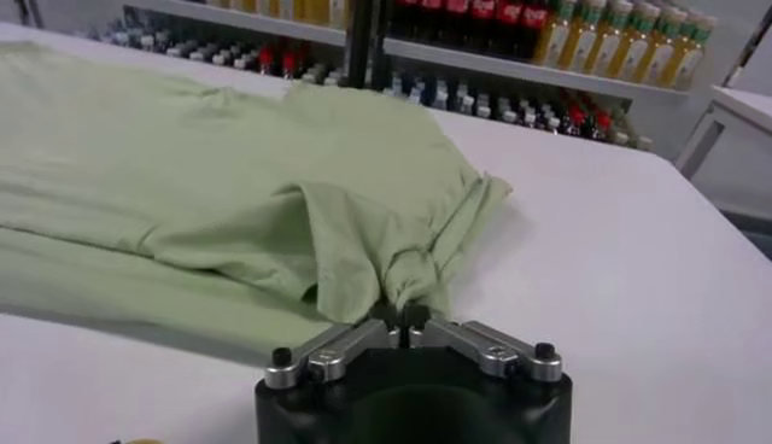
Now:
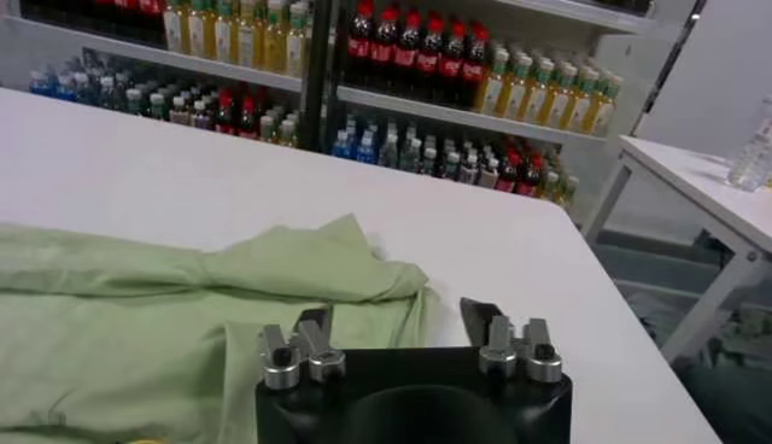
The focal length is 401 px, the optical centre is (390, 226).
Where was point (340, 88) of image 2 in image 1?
[387, 41]
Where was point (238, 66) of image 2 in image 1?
[278, 20]
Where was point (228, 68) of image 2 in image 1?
[267, 21]
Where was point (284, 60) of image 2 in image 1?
[326, 12]
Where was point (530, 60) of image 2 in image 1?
[603, 2]
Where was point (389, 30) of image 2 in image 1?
out of view
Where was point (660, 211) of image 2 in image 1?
[738, 181]
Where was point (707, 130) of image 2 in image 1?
out of view
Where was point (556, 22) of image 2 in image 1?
out of view
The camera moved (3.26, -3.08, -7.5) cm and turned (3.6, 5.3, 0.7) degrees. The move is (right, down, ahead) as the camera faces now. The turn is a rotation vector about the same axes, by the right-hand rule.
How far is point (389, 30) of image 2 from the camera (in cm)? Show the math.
Match in image 1: out of view, so can't triangulate
Estimated depth ≈ 117.8 cm
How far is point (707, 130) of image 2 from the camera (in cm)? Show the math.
Match in image 1: out of view, so can't triangulate
Estimated depth ≈ 178.2 cm
